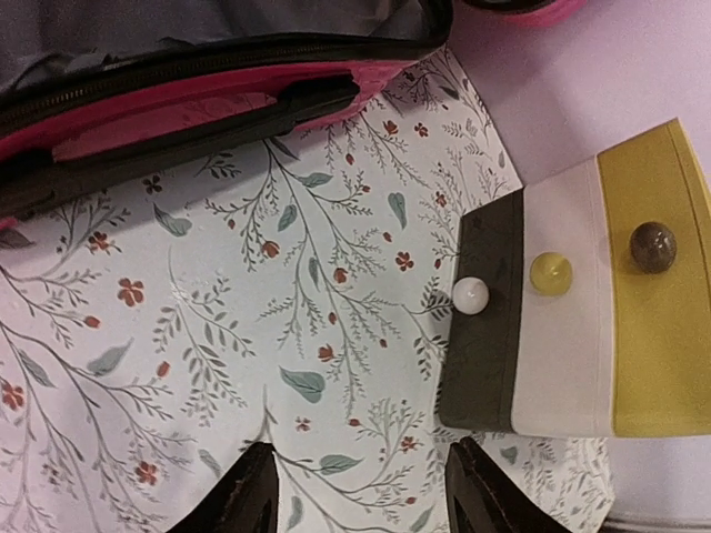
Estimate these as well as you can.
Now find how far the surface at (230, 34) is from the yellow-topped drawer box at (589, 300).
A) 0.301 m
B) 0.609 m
A
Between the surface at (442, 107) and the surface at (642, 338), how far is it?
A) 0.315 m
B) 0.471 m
A
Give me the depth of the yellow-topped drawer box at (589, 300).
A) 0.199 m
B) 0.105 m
A
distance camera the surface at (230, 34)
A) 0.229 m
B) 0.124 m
A
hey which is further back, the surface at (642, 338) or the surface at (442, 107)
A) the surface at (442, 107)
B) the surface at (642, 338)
A
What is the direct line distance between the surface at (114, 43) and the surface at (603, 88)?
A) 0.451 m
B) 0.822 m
A
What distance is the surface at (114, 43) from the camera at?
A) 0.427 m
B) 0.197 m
B
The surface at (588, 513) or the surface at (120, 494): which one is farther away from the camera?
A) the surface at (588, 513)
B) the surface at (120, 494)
A
